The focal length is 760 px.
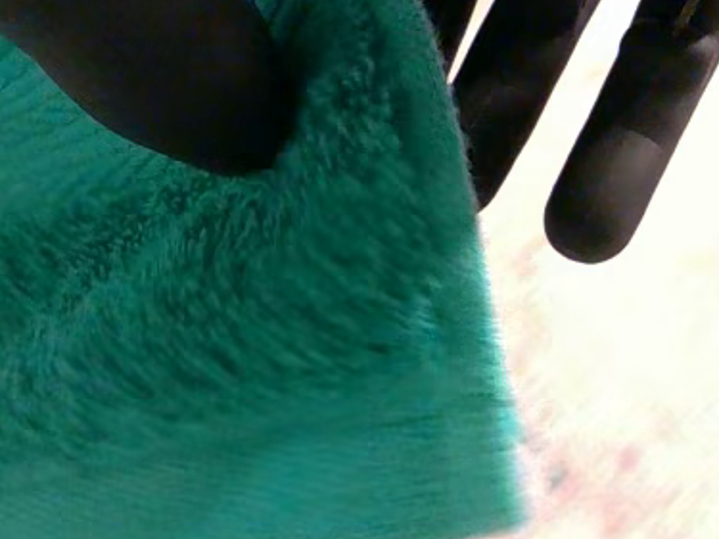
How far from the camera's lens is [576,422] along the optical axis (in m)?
0.589

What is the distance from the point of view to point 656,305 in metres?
0.623

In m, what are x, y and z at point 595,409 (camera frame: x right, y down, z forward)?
(0.184, 0.109, 0.594)

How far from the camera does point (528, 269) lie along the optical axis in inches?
24.25

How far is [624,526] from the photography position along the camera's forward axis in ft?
1.882

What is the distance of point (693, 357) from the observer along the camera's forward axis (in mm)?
615

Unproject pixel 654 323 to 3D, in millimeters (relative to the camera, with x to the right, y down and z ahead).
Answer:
(242, 44, 619)

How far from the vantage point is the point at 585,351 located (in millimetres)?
605

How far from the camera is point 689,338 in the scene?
62.0 centimetres

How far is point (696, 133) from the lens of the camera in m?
0.673

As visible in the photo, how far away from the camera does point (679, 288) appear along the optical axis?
0.629 metres
